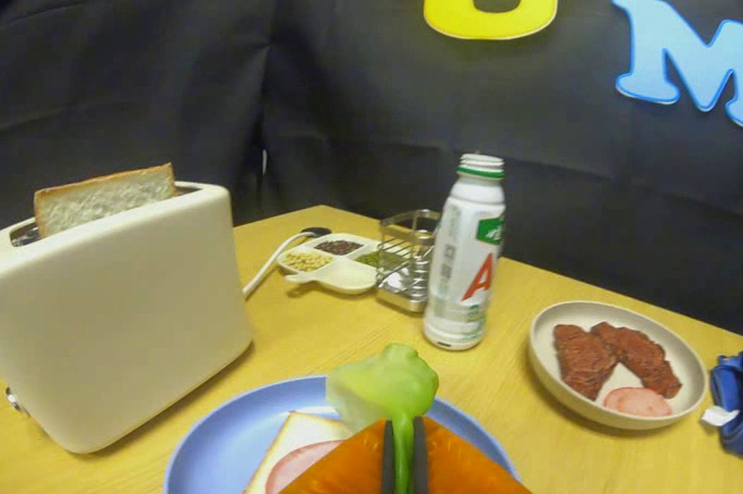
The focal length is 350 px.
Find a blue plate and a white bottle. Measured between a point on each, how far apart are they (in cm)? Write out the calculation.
Blue plate: at (218, 444), depth ≈ 17.5 cm
White bottle: at (464, 254), depth ≈ 29.9 cm
Offset in the image plane ≈ 22.4 cm
Depth offset = 29.9 − 17.5 = 12.4 cm
Distance = √(offset in the image plane² + depth offset²) = √(22.4² + 12.4²) = 25.6 cm
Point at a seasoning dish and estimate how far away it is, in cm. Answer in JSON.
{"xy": [329, 264], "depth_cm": 46.0}
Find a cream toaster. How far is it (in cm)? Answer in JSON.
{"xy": [114, 313], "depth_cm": 15.4}
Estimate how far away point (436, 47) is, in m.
0.532
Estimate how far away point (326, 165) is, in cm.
75.8
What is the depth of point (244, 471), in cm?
16.4
